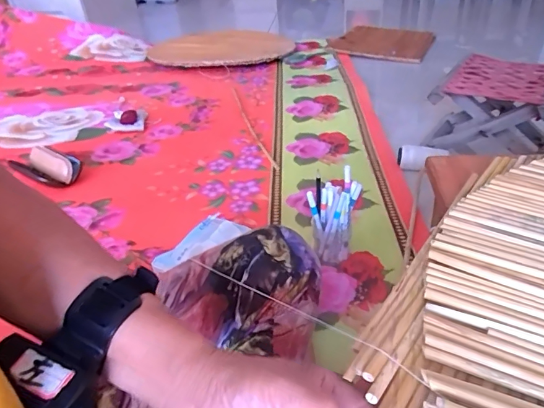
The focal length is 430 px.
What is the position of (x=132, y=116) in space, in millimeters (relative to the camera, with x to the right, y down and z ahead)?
(-359, -231, 1203)

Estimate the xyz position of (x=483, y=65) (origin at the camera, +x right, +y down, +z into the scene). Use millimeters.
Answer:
(509, -334, 968)

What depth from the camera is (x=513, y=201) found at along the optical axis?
1.280ft

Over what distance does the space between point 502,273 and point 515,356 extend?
3.13 inches

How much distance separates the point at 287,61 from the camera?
64.38 inches

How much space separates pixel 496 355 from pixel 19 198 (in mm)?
340

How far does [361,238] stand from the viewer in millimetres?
795

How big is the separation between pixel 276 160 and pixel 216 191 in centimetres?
16.2

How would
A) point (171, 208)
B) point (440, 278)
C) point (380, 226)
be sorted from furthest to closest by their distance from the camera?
point (171, 208) → point (380, 226) → point (440, 278)

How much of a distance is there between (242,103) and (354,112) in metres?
0.356

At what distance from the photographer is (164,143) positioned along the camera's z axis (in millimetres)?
1125

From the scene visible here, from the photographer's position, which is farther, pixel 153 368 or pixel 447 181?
pixel 447 181

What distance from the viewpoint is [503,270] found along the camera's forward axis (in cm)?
31.6

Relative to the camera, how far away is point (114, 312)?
0.304 m

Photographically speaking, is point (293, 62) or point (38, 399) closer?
point (38, 399)

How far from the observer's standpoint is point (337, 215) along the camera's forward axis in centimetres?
63.4

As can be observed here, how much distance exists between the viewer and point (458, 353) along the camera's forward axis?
25.9cm

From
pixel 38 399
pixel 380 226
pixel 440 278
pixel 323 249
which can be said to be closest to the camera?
pixel 38 399

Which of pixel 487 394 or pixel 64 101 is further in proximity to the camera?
pixel 64 101

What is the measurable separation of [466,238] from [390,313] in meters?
0.103

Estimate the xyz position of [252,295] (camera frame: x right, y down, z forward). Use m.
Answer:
(-0.017, 0.096, 0.459)

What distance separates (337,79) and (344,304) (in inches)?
39.21

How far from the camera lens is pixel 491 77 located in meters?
0.909
